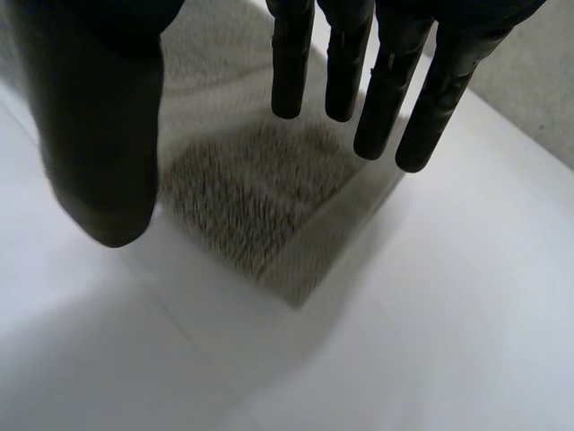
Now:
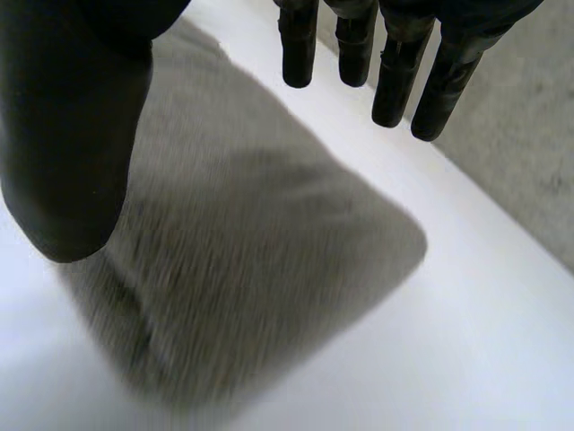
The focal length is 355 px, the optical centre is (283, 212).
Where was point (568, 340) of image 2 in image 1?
[462, 137]
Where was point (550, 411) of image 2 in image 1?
[430, 183]
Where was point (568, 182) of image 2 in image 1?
out of view
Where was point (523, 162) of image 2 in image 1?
out of view
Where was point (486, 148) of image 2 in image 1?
out of view
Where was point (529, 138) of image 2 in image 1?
out of view
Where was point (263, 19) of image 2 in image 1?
out of view
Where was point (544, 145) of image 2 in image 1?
out of view
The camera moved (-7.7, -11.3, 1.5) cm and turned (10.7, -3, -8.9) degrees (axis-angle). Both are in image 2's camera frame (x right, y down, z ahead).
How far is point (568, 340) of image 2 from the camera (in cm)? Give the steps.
Same point in image 1: (462, 137)
Lens distortion: small
Corrected for the turn = (462, 137) rotated by (-10.7, 3, 8.9) degrees = (488, 233)
Shift in y = 233 − 340 = -107 px
Pixels from centre = 233 − 212 = 21 px
Depth = (focal length × move down − pixels from centre × move ahead) / shift = (355 × (-11.3) − 21 × 1.5) / (-107) = (-4011.5 − 31.5) / (-107) = -4043 / (-107) = 37.8 cm
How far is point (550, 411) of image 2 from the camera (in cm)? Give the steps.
Same point in image 1: (430, 183)
Lens distortion: small
Corrected for the turn = (430, 183) rotated by (-10.7, 3, 8.9) degrees = (451, 275)
Shift in y = 275 − 411 = -136 px
Pixels from centre = 275 − 212 = 63 px
Depth = (focal length × move down − pixels from centre × move ahead) / shift = (355 × (-11.3) − 63 × 1.5) / (-136) = (-4011.5 − 94.5) / (-136) = -4106 / (-136) = 30.2 cm
